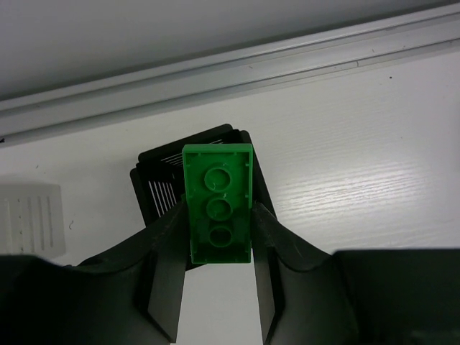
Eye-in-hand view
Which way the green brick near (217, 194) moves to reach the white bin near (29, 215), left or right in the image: left.
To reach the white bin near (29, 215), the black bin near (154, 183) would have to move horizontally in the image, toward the left.
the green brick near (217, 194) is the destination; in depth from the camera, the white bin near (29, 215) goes closer
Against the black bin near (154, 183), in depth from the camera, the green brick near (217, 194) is closer.
